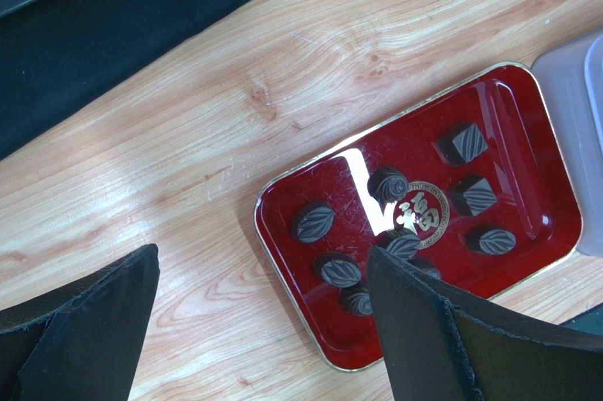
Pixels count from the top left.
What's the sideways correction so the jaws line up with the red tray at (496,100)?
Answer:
18.3 centimetres right.
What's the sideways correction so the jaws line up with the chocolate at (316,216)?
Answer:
3.8 centimetres right.
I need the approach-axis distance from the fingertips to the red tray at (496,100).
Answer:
About 17.3 centimetres.
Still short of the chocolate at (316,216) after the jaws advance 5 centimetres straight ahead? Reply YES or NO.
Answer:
YES.
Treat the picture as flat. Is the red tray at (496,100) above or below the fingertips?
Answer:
Above.
